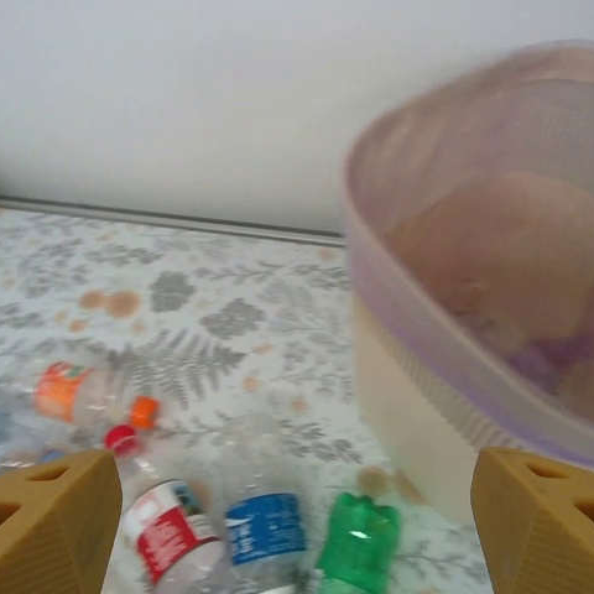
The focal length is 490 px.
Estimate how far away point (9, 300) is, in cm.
60.7
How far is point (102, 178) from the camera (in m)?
0.69
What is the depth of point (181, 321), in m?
0.58
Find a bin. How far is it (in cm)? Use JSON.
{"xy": [415, 408], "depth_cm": 32.5}
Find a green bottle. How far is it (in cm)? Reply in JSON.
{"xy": [354, 543], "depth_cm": 38.9}
